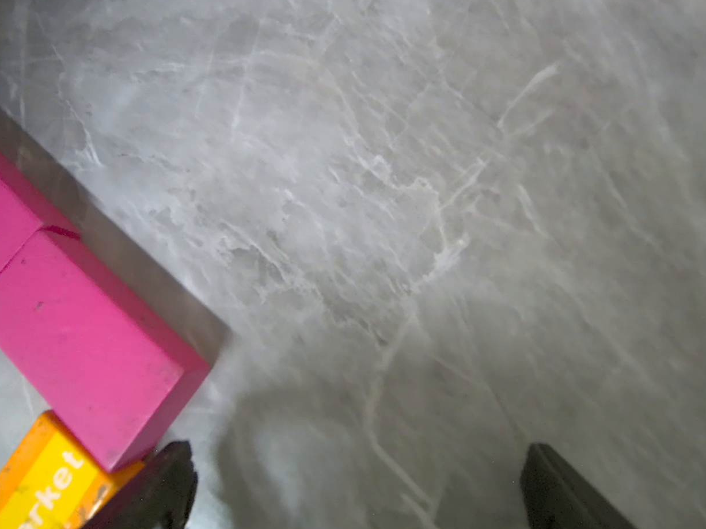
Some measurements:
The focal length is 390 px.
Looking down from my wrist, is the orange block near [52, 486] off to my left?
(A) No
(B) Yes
(B) Yes
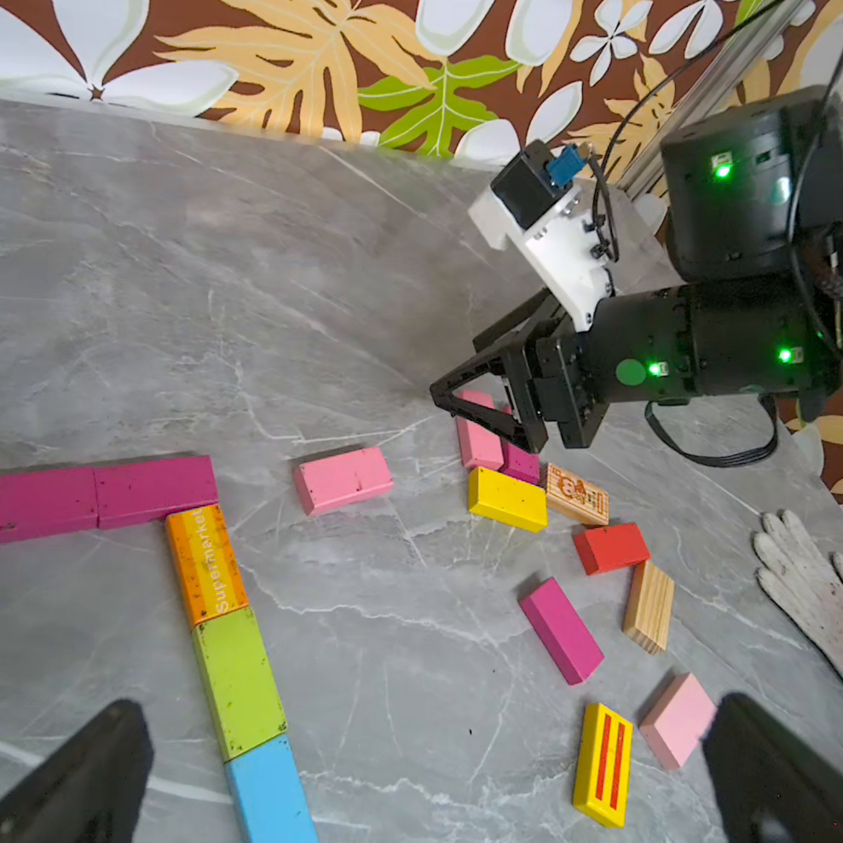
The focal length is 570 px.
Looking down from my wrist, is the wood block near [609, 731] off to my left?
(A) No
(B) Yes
(A) No
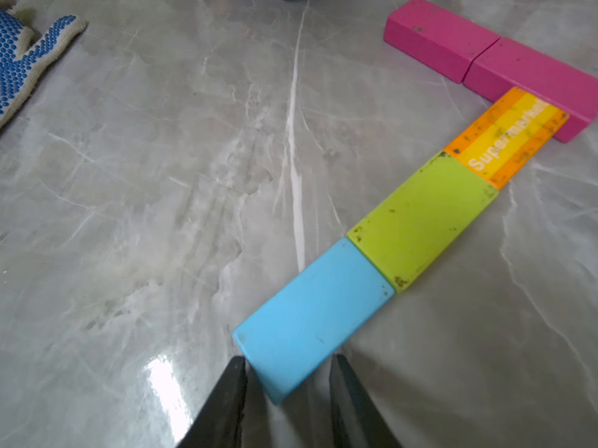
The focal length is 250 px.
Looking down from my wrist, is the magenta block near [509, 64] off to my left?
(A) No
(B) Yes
(A) No
